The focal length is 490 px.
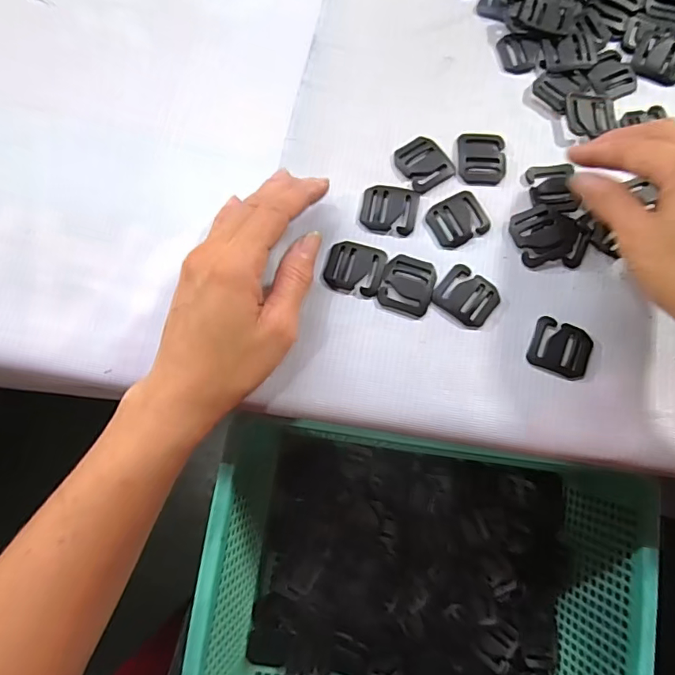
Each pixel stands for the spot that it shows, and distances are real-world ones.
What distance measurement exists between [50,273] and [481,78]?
309mm

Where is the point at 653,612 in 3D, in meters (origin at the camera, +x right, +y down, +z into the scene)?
(0.210, 0.183, 0.322)

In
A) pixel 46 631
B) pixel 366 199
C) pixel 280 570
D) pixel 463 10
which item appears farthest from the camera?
pixel 280 570

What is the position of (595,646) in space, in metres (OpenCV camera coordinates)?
(0.191, 0.228, 0.360)

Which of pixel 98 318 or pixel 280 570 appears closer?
pixel 98 318

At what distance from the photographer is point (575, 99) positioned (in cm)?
31.0

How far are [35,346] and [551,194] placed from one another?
324 millimetres

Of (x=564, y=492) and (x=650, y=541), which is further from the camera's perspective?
(x=564, y=492)

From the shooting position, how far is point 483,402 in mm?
279

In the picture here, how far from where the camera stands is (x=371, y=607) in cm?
39.4

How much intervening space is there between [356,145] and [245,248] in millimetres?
127

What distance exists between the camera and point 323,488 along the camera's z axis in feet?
1.362

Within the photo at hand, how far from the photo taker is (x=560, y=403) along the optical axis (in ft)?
0.909

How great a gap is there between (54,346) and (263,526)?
22.7 cm

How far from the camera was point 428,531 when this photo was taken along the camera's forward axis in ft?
1.343

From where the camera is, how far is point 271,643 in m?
0.410

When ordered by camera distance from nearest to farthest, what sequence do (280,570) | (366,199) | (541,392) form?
1. (541,392)
2. (366,199)
3. (280,570)

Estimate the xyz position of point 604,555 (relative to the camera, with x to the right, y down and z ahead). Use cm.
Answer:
(20.2, 16.4, 36.6)

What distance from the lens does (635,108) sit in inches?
12.30

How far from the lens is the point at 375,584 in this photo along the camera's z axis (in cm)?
39.6

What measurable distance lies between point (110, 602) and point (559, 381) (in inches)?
10.84

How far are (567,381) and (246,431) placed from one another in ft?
0.866

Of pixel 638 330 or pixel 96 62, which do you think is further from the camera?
pixel 96 62
